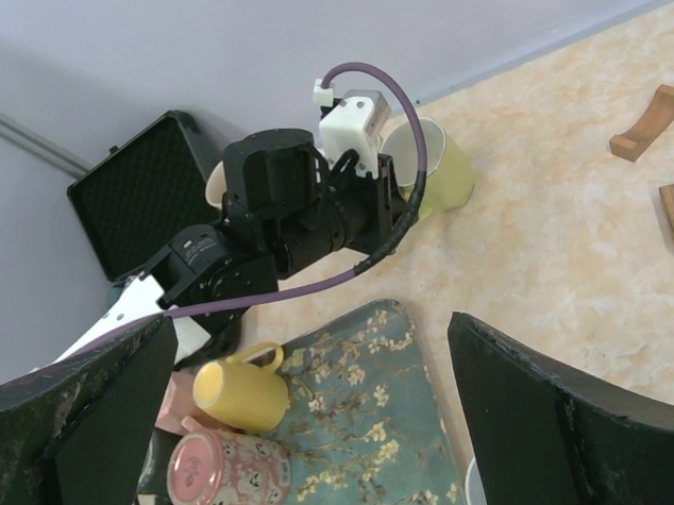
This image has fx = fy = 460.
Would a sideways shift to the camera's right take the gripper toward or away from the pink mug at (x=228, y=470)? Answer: away from
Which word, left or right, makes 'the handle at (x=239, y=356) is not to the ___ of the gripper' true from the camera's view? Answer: right
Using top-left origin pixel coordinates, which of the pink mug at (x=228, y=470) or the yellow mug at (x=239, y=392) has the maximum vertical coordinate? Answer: the pink mug
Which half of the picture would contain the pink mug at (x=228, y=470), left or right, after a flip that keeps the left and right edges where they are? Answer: left
